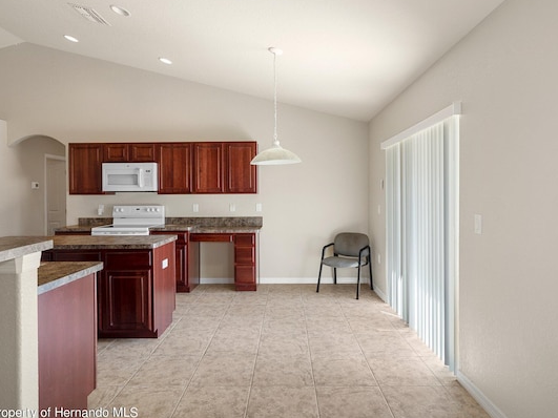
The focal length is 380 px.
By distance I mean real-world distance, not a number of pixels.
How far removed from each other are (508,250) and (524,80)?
857 millimetres

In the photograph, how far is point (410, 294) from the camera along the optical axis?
3.57m

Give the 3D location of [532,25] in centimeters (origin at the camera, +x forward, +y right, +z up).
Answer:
(174, 118, 85)

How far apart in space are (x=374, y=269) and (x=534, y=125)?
3530mm

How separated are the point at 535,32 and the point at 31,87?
6.15 meters

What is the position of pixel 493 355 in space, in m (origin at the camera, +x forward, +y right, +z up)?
(2.12, 1.21, -0.83)

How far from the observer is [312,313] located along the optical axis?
4.06 meters

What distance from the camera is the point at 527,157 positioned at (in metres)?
1.80

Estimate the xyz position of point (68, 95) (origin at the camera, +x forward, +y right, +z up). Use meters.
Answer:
(5.47, -3.04, 1.65)

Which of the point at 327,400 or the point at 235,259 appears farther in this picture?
the point at 235,259

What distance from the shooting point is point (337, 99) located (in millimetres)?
4519

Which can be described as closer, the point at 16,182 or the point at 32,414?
the point at 32,414

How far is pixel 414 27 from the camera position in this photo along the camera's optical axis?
2400 mm

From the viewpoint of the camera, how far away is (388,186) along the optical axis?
4261 mm

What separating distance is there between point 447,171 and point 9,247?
2.58 m

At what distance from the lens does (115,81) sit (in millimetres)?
5447

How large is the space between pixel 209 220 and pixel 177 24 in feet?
9.12

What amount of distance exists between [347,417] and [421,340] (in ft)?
4.65

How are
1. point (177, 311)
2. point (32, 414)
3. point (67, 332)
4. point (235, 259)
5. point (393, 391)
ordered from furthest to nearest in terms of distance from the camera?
point (235, 259) > point (177, 311) > point (393, 391) > point (67, 332) > point (32, 414)

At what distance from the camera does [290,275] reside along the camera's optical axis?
18.0ft

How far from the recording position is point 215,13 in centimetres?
288

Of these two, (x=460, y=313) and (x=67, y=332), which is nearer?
(x=67, y=332)

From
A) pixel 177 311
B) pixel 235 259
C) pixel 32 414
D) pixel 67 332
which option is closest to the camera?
pixel 32 414
